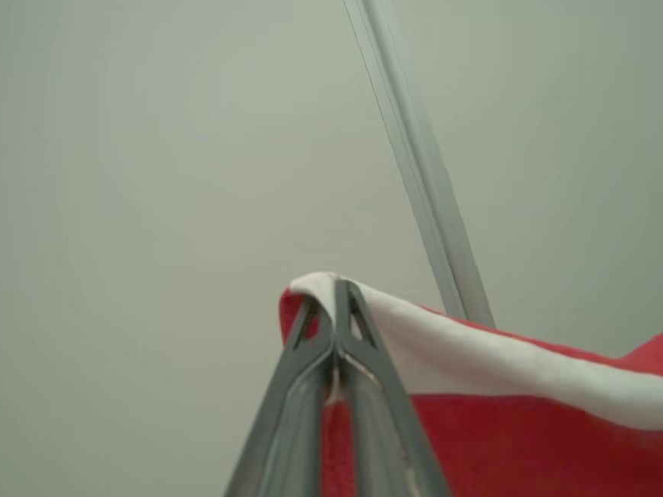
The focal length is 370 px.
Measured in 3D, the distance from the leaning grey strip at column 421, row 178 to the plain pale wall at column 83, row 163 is 17 inches.
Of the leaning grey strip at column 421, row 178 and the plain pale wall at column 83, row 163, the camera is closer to the plain pale wall.
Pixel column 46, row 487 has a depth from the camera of 15 inches.
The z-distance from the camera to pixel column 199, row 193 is 18 inches.
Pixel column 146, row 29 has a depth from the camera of 18 inches.
